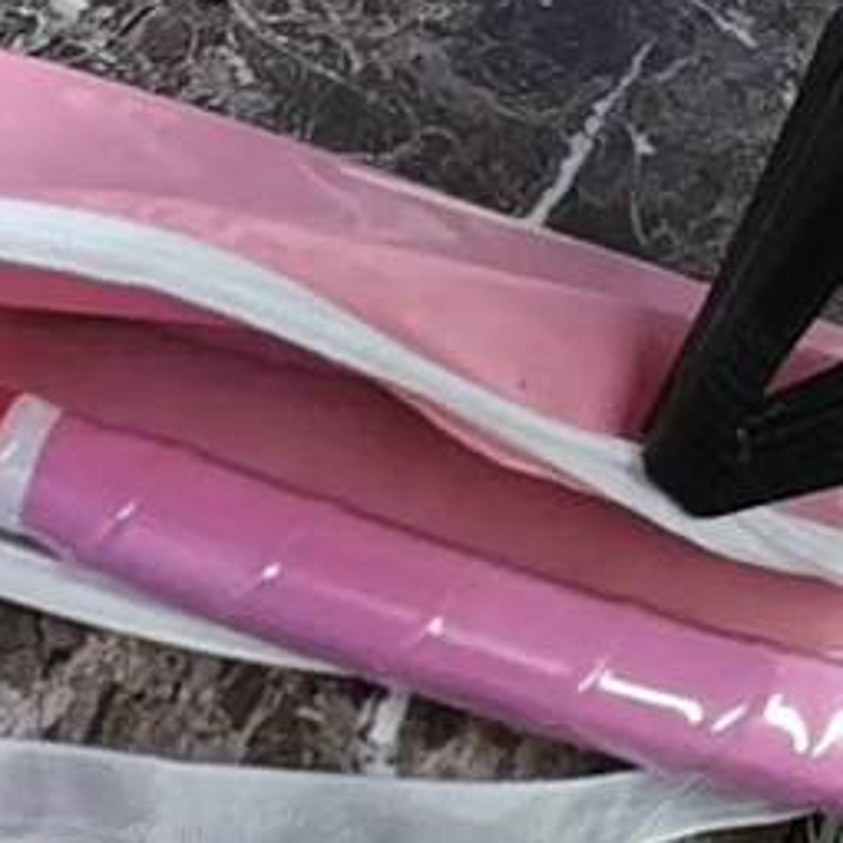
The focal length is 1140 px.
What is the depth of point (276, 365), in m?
0.19
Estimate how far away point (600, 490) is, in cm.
18.0
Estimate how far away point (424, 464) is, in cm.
19.2
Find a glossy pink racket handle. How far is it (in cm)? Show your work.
Pixel: (507, 646)
Opposite edges: (458, 704), (502, 566)
Apparent span = sqrt((502 - 458)^2 + (704 - 566)^2) = 145 px
Real span: about 2.4 cm
Distance from the camera = focal length * real span / apparent span = 1140 * 2.4 / 145 = 18.9 cm
